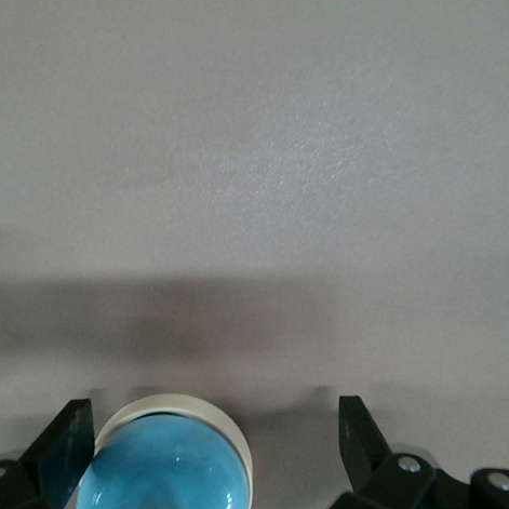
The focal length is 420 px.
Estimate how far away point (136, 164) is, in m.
0.16
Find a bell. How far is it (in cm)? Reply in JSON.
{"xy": [171, 468], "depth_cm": 13.2}
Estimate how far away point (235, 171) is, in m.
0.16
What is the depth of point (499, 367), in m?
0.16
